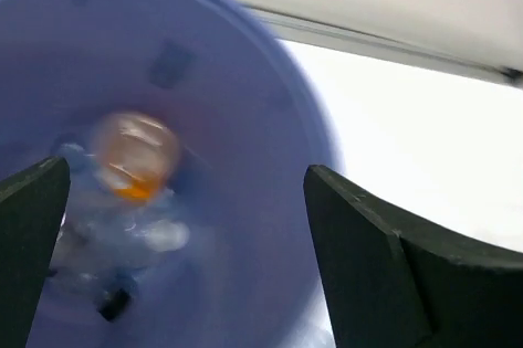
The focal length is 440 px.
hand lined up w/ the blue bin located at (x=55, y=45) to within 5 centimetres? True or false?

False

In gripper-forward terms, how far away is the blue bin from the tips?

About 14.3 centimetres

